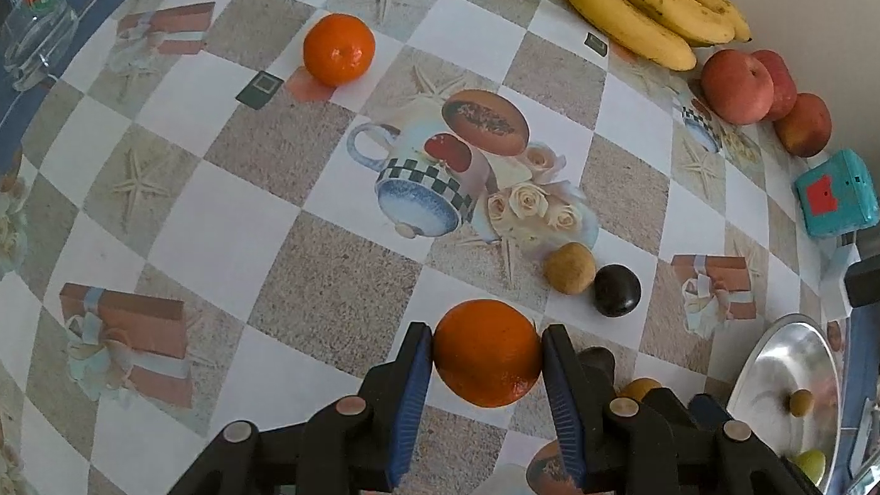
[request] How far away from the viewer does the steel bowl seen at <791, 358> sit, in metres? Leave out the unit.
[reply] 0.245
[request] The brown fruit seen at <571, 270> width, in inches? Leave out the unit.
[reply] 1.0
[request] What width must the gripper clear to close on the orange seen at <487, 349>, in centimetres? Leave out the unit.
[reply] 3.5
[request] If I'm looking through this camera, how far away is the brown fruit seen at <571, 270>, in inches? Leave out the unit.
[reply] 7.4
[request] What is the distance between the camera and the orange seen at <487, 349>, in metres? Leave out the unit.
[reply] 0.109
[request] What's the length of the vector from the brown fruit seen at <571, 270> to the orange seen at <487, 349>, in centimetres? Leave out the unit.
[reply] 9.1
